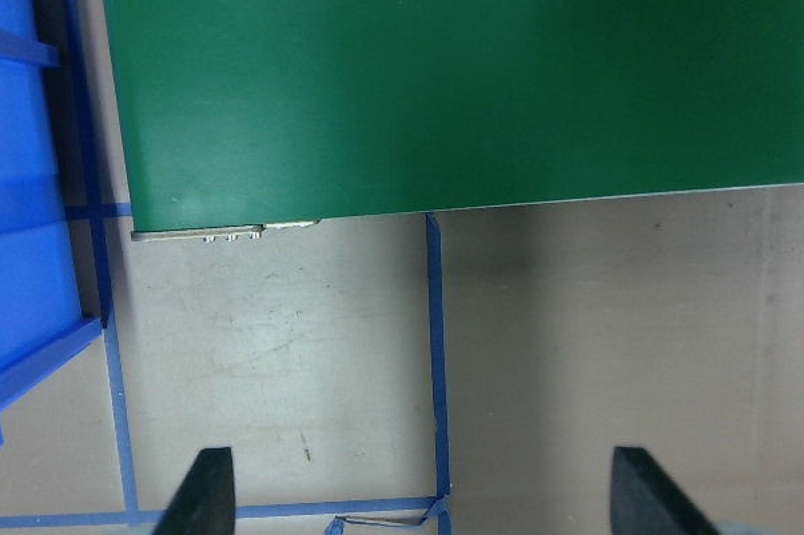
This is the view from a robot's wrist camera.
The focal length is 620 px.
to reach the blue bin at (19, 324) do the jaws go right? Nope
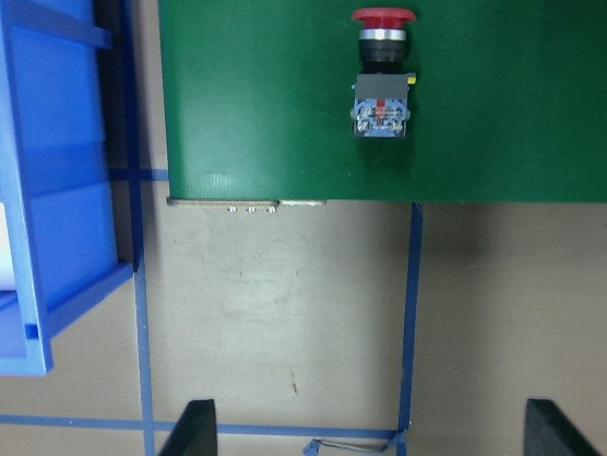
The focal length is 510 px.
to reach the blue bin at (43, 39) do the jaws go right? Nope
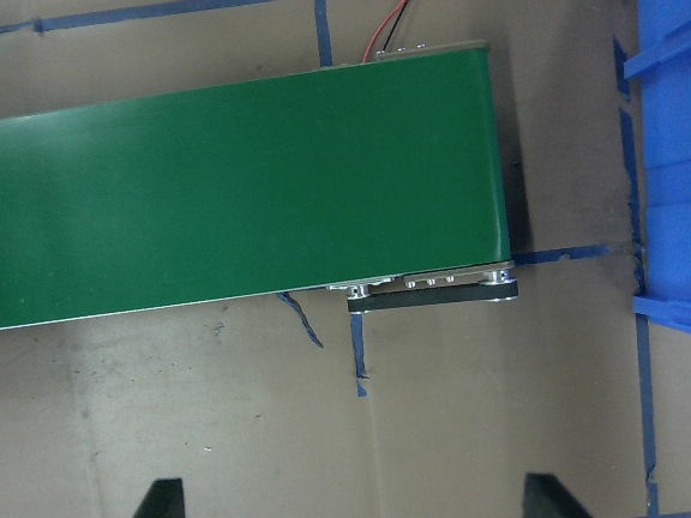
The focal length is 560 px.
to reach the blue bin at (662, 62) do the jaws go right? Yep
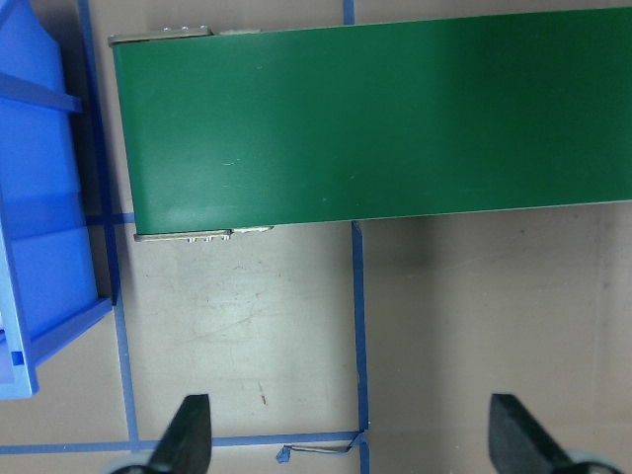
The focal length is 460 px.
to reach the blue bin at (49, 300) do the jaws go right? Nope
